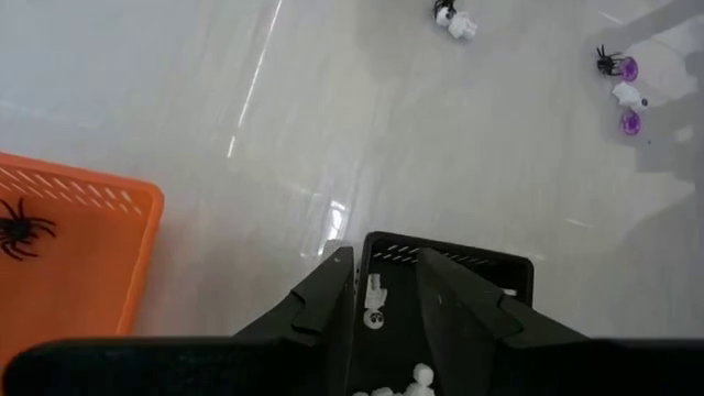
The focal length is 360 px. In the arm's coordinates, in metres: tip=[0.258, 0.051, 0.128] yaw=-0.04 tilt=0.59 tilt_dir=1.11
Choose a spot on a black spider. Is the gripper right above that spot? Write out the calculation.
Black spider: pixel (17, 229)
Where the gripper would land: (318, 266)
Error right in the picture: about -0.165 m
Error up in the picture: about 0.020 m
Picture right, in the arm's axes = (cos(yaw), sin(yaw)) = (cos(-0.04), sin(-0.04)) = (0.999, -0.040)
Picture up, in the arm's axes = (-sin(yaw), cos(yaw)) = (0.040, 0.999)
Move = error right * picture right + error up * picture up = -0.165 * (0.999, -0.040) + 0.020 * (0.040, 0.999) = (-0.164, 0.027) m
New position = tip + move = (0.258, 0.051) + (-0.164, 0.027) = (0.094, 0.078) m
Length of the move = sqrt((-0.164)^2 + 0.027^2) = 0.166 m
Lined up (within 0.02 m)? 0.166 >= 0.02, so no
